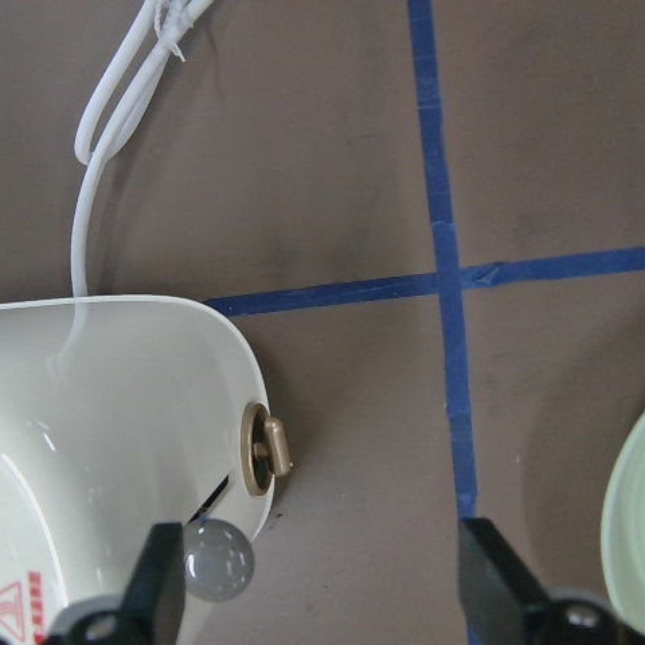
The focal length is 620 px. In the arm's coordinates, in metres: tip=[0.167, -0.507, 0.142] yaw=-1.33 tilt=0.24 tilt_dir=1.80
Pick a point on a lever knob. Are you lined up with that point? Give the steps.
Lever knob: pixel (217, 562)
Going straight down, the gripper lands at: (369, 418)
Offset right in the image ≈ -0.029 m
Offset up in the image ≈ -0.008 m
Image right, in the arm's axes = (cos(yaw), sin(yaw)) = (cos(-1.33), sin(-1.33)) = (0.238, -0.971)
Image up, in the arm's axes = (-sin(yaw), cos(yaw)) = (0.971, 0.238)
Move = offset right × image right + offset up × image up = -0.029 × (0.238, -0.971) + (-0.008) × (0.971, 0.238) = (-0.015, 0.026) m
Goal = tip + move = (0.167, -0.507) + (-0.015, 0.026) = (0.152, -0.481) m
Distance to move = √((-0.015)² + 0.026²) = 0.030 m
Lined up (within 0.02 m)? 0.030 ≥ 0.02, so no
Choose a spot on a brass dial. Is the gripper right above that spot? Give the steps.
Brass dial: pixel (270, 450)
Going straight down, the gripper lands at: (369, 418)
Offset right in the image ≈ -0.039 m
Offset up in the image ≈ -0.007 m
Image right, in the arm's axes = (cos(yaw), sin(yaw)) = (cos(-1.33), sin(-1.33)) = (0.238, -0.971)
Image up, in the arm's axes = (-sin(yaw), cos(yaw)) = (0.971, 0.238)
Move = offset right × image right + offset up × image up = -0.039 × (0.238, -0.971) + (-0.007) × (0.971, 0.238) = (-0.016, 0.036) m
Goal = tip + move = (0.167, -0.507) + (-0.016, 0.036) = (0.151, -0.471) m
Distance to move = √((-0.016)² + 0.036²) = 0.039 m
Lined up (within 0.02 m)? 0.039 ≥ 0.02, so no
